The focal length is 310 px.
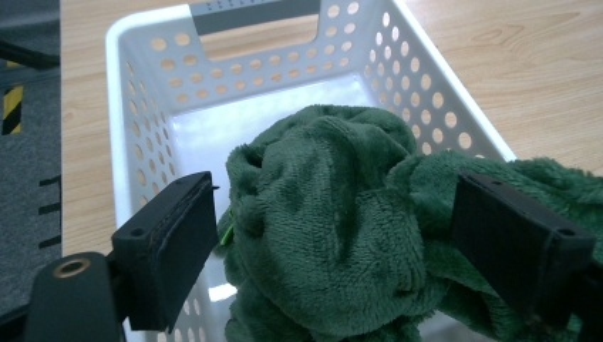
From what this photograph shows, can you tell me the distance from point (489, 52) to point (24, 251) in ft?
3.372

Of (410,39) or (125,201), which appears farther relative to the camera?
(410,39)

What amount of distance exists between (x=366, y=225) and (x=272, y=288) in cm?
3.9

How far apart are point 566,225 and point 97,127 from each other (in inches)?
10.43

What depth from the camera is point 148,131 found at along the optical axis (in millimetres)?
172

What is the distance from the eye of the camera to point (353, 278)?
96 mm

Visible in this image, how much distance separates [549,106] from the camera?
0.837ft

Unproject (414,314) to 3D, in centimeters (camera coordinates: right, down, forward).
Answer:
(4.5, 5.7, 12.3)

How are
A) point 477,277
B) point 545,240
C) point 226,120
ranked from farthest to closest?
point 226,120 > point 477,277 > point 545,240

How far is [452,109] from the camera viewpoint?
0.164m

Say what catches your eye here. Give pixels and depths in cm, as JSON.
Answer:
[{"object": "basket", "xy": [398, 57], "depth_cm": 19.8}, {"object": "towel", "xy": [327, 220], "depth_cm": 10.1}]

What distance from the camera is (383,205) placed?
0.105 m

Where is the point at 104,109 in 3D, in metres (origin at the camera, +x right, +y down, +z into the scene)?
(-0.150, -0.047, 0.233)

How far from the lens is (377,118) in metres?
0.180

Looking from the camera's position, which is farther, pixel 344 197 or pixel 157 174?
pixel 157 174

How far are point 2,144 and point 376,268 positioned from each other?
1.190 meters

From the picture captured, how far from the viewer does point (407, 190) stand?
118 mm

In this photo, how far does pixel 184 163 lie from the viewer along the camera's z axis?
8.40 inches
